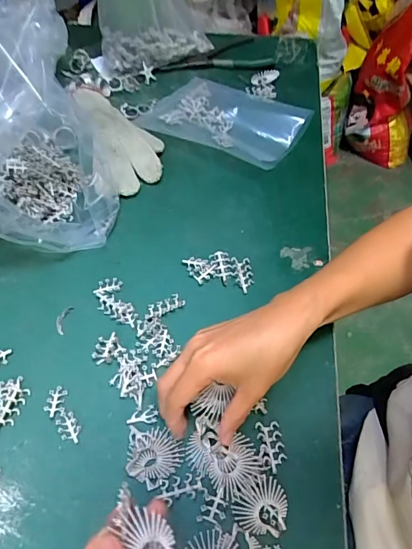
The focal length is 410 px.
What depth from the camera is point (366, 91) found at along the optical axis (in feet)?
5.069

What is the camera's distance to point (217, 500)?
0.295 m

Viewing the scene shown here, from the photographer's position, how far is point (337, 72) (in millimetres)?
1555

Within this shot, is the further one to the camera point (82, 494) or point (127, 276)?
point (127, 276)

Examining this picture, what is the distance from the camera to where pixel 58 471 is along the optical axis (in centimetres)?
31.7

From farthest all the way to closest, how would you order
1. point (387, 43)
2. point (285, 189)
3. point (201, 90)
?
point (387, 43), point (201, 90), point (285, 189)

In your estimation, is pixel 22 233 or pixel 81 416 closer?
pixel 81 416

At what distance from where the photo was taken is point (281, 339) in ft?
0.985

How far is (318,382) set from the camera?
0.369 m

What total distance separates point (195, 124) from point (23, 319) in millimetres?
341

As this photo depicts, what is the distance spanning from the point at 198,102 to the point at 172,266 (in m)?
0.283

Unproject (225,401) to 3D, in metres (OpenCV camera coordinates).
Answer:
(0.016, 0.104, 0.325)

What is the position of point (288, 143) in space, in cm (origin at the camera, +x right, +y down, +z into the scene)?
(11.0, -16.9, 56.7)

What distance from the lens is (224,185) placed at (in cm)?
52.0

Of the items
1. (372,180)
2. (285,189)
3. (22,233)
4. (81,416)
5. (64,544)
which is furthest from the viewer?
(372,180)

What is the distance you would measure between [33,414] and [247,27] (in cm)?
176.9

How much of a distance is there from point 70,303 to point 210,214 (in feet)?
0.612

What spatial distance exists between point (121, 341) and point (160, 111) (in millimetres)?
362

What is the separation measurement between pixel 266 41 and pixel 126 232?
46.3cm

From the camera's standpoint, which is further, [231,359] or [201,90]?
[201,90]

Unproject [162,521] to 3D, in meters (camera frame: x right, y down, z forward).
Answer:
(-0.025, 0.139, 0.219)

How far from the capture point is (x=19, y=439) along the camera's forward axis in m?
0.332

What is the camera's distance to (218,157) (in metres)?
0.549
